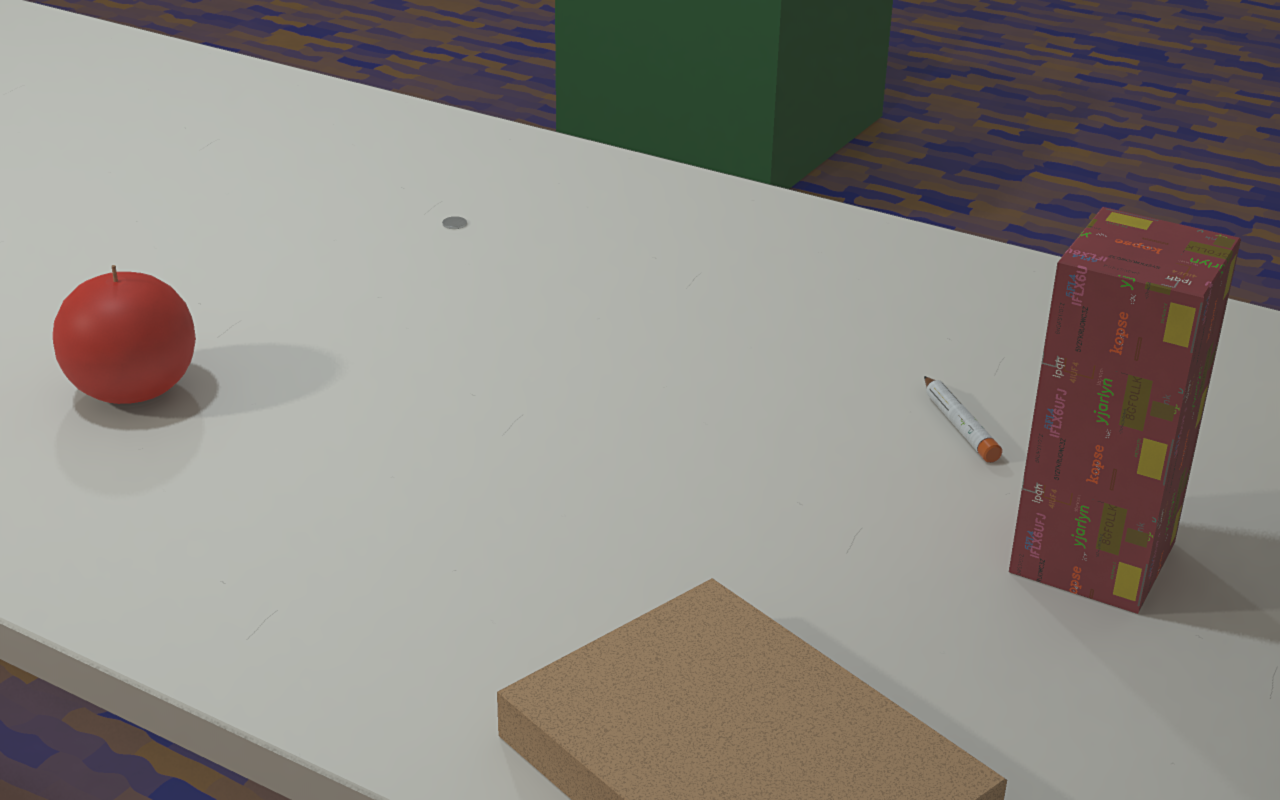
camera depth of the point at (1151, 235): 0.851 m
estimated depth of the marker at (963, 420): 1.033 m
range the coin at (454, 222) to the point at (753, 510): 0.419 m
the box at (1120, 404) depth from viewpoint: 0.842 m
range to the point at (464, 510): 0.963 m
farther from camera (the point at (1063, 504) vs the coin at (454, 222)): the coin at (454, 222)
